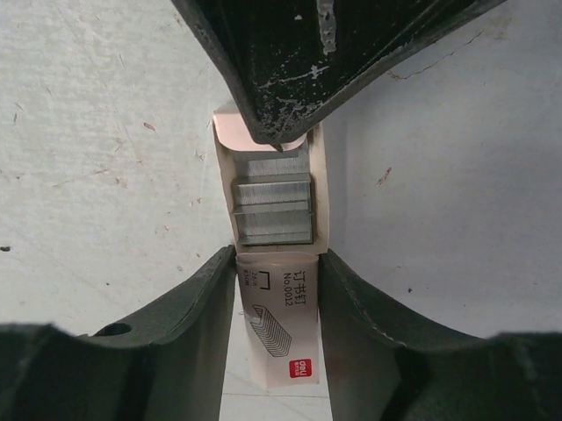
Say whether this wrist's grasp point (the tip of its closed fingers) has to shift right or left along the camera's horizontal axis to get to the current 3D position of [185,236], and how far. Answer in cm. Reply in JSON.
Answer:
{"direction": "left", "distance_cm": 3.5}

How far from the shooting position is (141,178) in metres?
0.139

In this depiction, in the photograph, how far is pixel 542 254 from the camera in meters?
0.149

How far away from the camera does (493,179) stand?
135mm

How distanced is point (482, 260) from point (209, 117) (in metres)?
0.119

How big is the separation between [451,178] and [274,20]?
0.093 metres

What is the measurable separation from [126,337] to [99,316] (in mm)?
121

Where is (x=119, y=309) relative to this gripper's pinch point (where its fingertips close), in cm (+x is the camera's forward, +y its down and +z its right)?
(1.8, 2.7, -6.9)

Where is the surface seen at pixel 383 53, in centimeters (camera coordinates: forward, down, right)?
(7.6, -3.2, 2.1)

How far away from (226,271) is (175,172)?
1.70 inches

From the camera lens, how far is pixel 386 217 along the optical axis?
0.470 ft

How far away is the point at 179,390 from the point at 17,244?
0.129 metres

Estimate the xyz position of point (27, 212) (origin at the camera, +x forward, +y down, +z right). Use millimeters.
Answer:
(146, 1, -99)

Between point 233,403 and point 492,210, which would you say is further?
point 233,403

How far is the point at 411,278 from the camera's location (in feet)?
0.511

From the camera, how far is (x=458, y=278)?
0.509ft

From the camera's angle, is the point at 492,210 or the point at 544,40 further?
the point at 492,210

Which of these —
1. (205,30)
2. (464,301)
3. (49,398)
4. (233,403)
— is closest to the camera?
(49,398)

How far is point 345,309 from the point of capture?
3.44 inches

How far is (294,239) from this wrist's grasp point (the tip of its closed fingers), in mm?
18

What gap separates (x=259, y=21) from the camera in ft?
0.235

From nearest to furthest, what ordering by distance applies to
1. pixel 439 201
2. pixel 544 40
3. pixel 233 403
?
1. pixel 544 40
2. pixel 439 201
3. pixel 233 403

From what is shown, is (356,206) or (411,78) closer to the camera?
(411,78)

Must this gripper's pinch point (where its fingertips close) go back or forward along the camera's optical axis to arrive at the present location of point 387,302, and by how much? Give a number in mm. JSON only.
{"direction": "back", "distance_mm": 58}

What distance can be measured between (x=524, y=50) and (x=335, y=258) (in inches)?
3.44

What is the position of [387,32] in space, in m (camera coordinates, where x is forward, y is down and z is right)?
(0.072, -0.034, 0.020)

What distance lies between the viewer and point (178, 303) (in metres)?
0.089
